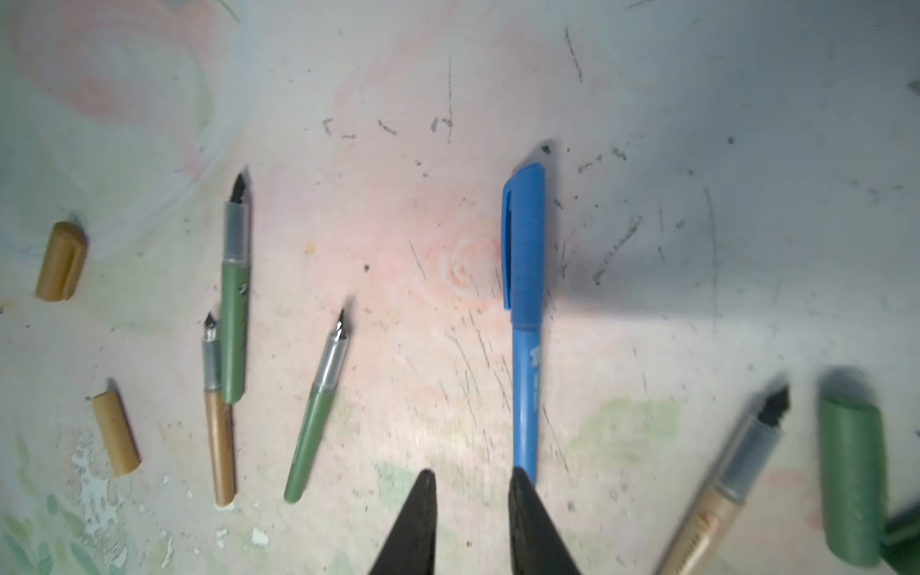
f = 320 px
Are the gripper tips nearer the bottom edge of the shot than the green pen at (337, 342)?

Yes.

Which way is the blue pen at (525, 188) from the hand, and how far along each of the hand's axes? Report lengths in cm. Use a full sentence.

From the current fingertip position, the blue pen at (525, 188) is reached by moving 2.1 centimetres to the right, 6.8 centimetres up and 6.1 centimetres forward.

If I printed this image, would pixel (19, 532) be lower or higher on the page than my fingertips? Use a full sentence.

Pixel (19, 532) is lower in the image.

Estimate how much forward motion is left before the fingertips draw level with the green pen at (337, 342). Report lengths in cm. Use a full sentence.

Along the gripper's pointing direction, the green pen at (337, 342) lies ahead of the fingertips by 7.3 centimetres.

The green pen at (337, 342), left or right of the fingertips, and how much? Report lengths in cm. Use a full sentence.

To line the gripper up with the green pen at (337, 342), it needs to move 6.5 centimetres to the left.

